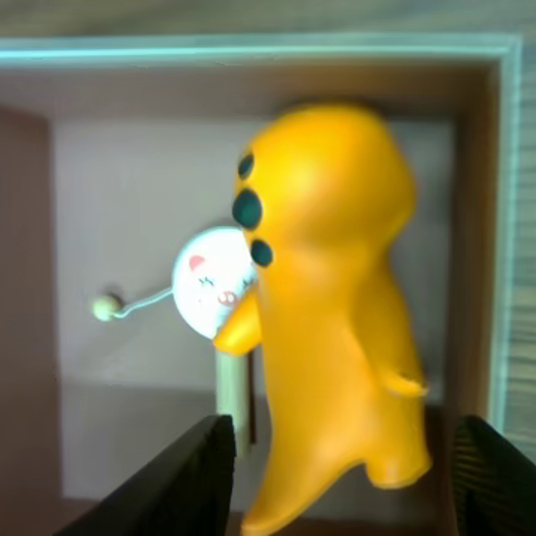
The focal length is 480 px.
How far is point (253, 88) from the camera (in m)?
0.164
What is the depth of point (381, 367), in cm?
15.1
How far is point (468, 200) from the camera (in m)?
0.179
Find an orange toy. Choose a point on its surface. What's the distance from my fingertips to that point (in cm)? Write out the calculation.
Where the fingertips would meet: at (332, 443), depth ~ 9.5 cm
Orange toy: at (326, 192), depth ~ 15.6 cm
Ahead = object depth - fingertip depth = 15.6 - 9.5 = 6.1 cm
Right of the fingertips ~ -0.2 cm
Down from the fingertips ~ -5.8 cm
Distance = sqrt(ahead**2 + right**2 + down**2) = sqrt(6.1**2 + (-0.2)**2 + (-5.8)**2) = 8.4 cm
